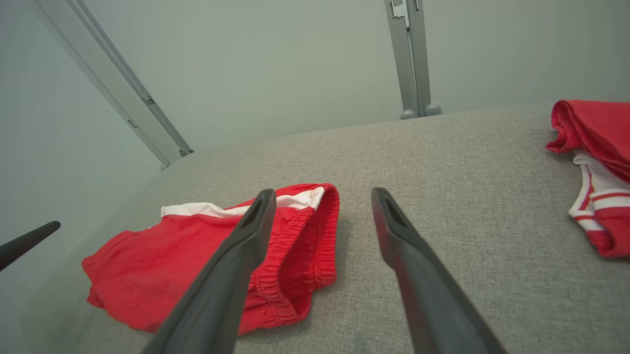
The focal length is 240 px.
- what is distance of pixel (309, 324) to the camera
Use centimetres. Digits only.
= 18.0
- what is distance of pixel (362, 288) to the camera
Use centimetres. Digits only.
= 18.7
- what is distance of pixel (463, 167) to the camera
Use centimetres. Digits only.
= 24.3
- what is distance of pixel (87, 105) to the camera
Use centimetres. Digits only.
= 75.0
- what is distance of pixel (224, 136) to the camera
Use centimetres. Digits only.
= 92.5
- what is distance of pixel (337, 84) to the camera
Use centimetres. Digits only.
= 65.4
